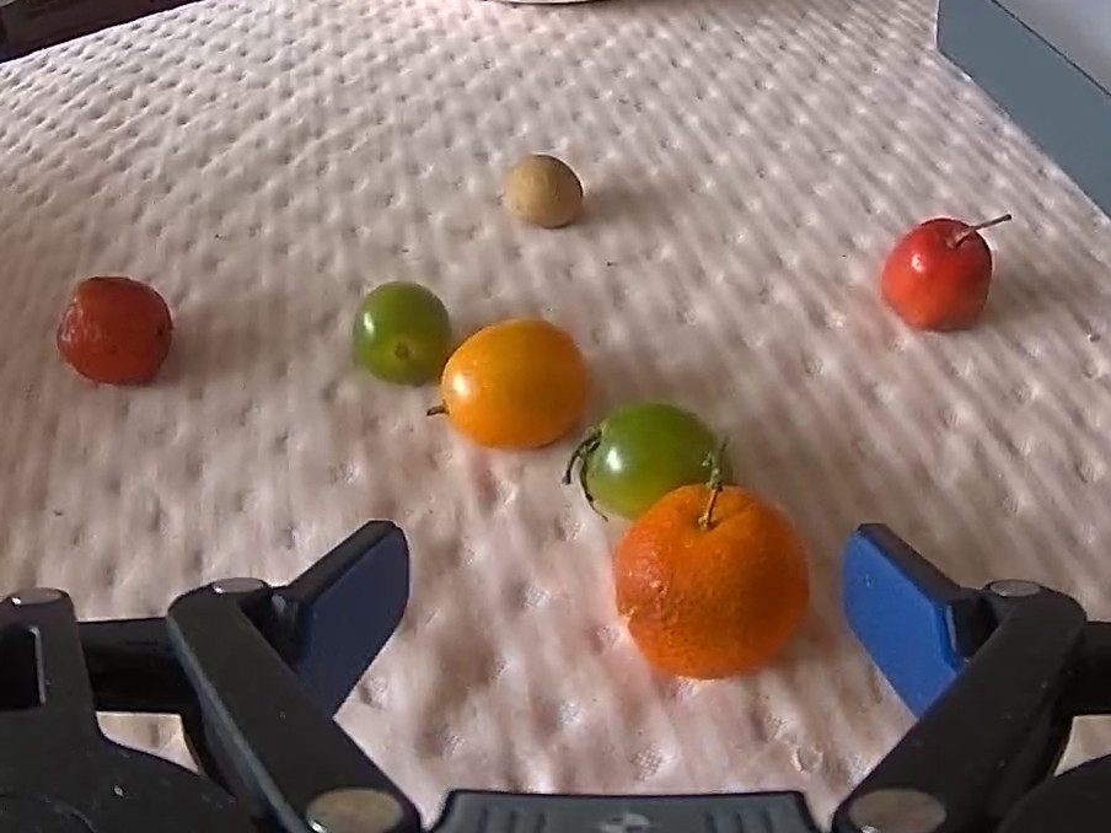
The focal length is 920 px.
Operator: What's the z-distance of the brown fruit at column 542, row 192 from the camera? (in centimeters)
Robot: About 28 centimeters.
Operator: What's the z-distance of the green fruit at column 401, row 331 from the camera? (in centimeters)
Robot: About 23 centimeters.
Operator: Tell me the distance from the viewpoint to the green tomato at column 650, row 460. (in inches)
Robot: About 8 inches.
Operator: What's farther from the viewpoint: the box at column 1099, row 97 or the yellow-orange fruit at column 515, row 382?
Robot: The box.
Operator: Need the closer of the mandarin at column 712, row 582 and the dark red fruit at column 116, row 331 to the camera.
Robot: The mandarin.
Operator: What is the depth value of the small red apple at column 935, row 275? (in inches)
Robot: About 9 inches.
